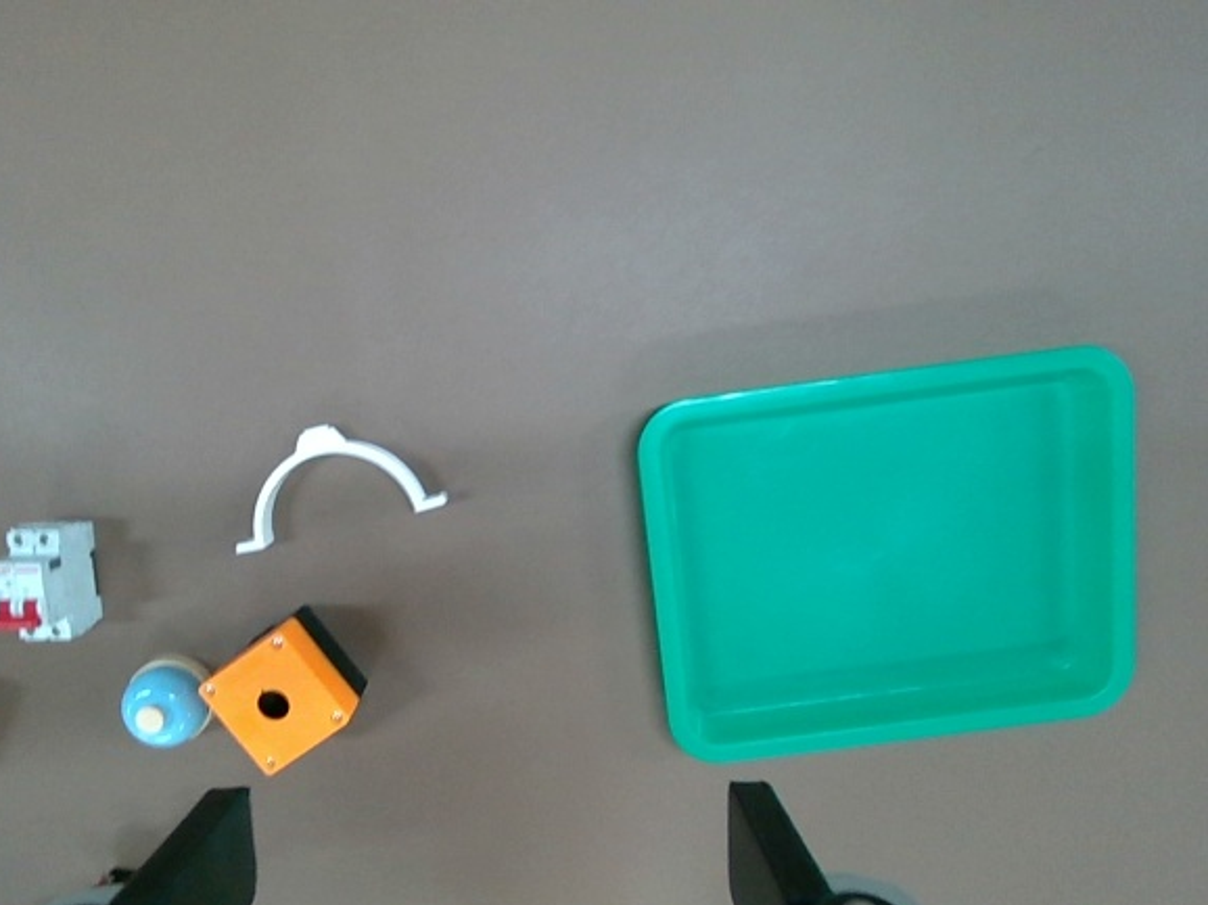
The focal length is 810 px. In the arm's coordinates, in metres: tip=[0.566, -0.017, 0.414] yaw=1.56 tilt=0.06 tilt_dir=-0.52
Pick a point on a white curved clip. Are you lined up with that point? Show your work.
White curved clip: pixel (322, 439)
Spot straight below the gripper: (539, 491)
Gap right in the picture ≈ -0.147 m
Gap up in the picture ≈ 0.039 m
Picture right, in the arm's axes = (cos(yaw), sin(yaw)) = (cos(1.56), sin(1.56)) = (0.011, 1.000)
Picture up, in the arm's axes = (-sin(yaw), cos(yaw)) = (-1.000, 0.011)
Move = gap right × picture right + gap up × picture up = -0.147 × (0.011, 1.000) + 0.039 × (-1.000, 0.011) = (-0.041, -0.147) m
Goal = tip + move = (0.566, -0.017) + (-0.041, -0.147) = (0.525, -0.164) m
Length of the move = √((-0.041)² + (-0.147)²) = 0.153 m
Lined up (within 0.02 m)? 0.153 ≥ 0.02, so no
